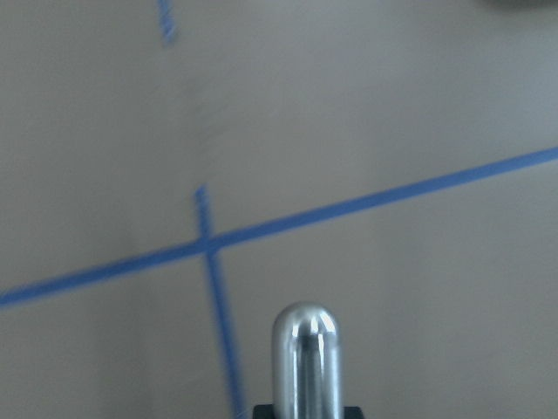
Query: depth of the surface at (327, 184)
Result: Somewhere near 28.2 centimeters.
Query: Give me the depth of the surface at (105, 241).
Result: That's 26.1 centimeters.
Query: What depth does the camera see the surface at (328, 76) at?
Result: Roughly 28.9 centimeters from the viewpoint.
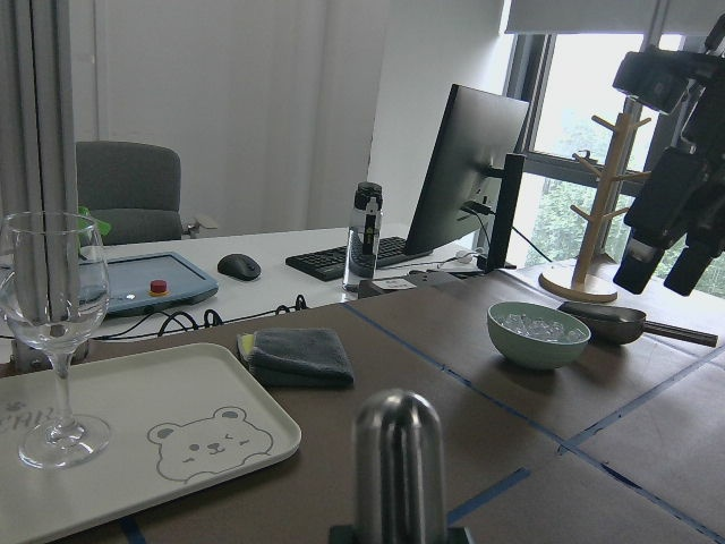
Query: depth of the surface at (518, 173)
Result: Somewhere near 111.3 centimeters.
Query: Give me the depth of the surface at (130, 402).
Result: That's 51.5 centimeters.
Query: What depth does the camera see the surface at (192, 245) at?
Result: Roughly 133.8 centimeters from the viewpoint.
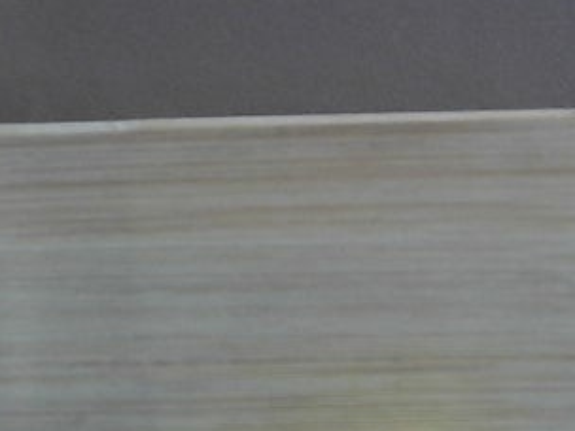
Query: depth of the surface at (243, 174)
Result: Somewhere near 15.3 centimeters.
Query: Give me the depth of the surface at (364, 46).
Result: That's 16.6 centimeters.
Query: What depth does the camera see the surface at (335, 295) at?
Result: Roughly 15.2 centimeters from the viewpoint.
